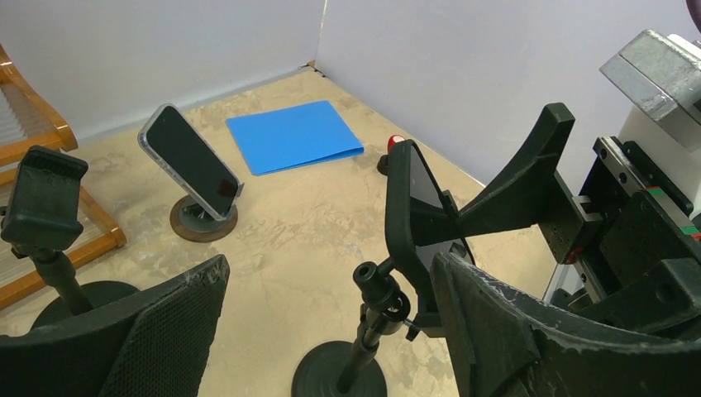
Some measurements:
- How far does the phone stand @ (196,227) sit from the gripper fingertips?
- 0.415 m
